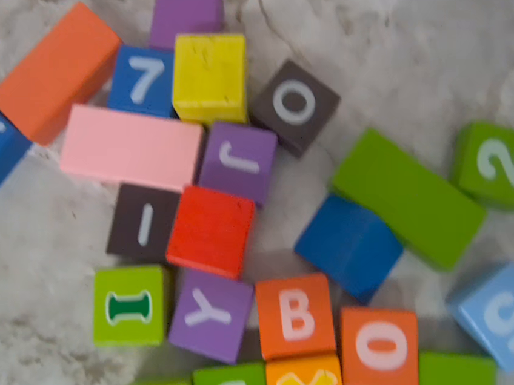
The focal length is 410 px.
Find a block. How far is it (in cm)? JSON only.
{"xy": [62, 74], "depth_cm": 18.6}
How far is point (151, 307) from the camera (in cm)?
16.3
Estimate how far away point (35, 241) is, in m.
0.19
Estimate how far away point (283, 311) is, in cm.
16.3
